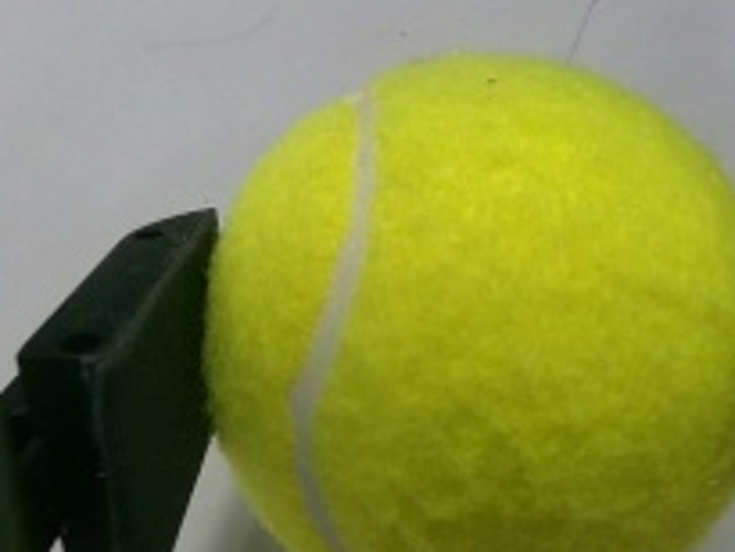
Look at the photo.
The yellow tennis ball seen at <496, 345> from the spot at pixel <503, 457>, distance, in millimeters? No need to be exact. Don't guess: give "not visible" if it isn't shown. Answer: 11 millimetres.
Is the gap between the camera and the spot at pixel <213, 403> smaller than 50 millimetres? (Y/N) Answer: N.
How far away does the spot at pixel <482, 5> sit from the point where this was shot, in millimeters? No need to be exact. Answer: 226 millimetres.
